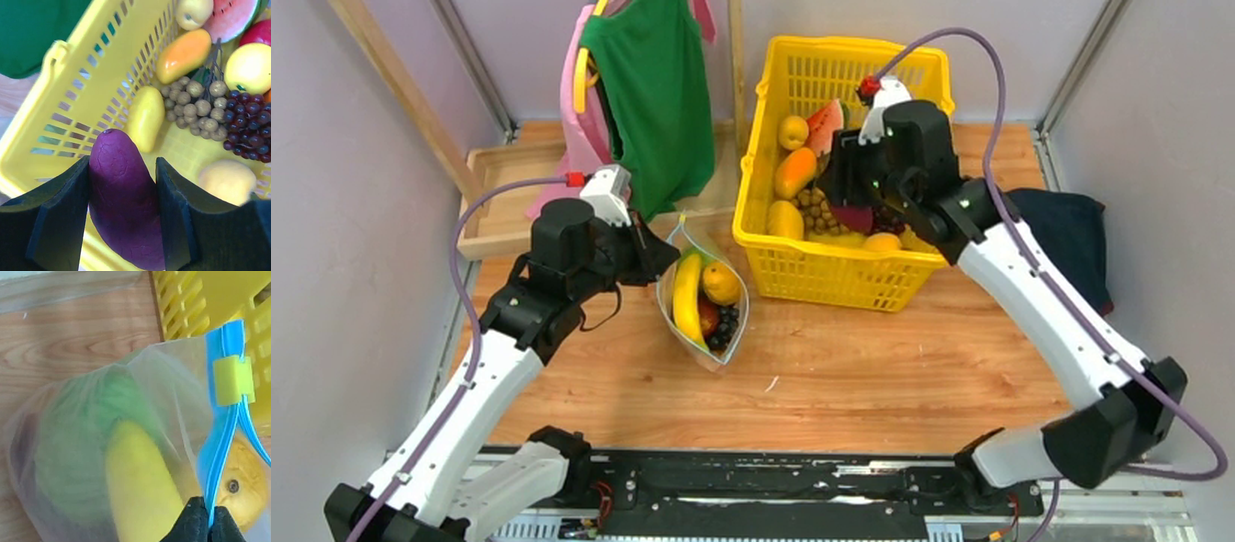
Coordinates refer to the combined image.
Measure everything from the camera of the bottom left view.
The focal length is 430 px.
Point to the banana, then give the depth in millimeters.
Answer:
[140, 503], 202 millimeters

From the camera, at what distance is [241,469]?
0.219m

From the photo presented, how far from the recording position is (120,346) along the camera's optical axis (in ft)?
1.361

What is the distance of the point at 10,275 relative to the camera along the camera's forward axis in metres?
0.344

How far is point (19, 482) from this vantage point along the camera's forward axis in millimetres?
325

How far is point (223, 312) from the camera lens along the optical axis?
0.295 metres

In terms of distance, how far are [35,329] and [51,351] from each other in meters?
0.023

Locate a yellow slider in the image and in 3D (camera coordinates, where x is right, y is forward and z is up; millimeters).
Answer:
(232,383), at (28, 123, 7)

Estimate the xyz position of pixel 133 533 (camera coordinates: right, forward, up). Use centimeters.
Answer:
(-0.1, 19.7, -5.9)

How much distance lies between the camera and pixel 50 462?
0.858 ft

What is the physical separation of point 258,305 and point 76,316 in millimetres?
196

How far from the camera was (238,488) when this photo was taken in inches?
8.42

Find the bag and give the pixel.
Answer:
(180,380)

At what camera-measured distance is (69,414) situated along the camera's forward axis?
0.848 ft

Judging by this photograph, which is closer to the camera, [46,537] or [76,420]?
[76,420]

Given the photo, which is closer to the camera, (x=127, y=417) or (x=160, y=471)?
(x=160, y=471)

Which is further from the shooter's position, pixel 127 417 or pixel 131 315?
pixel 131 315

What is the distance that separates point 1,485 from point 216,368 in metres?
0.263

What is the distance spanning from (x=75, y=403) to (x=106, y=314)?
181 millimetres

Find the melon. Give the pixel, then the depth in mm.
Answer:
(77, 447), 245 mm

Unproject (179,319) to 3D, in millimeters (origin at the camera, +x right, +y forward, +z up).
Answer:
(38, 374, 73)
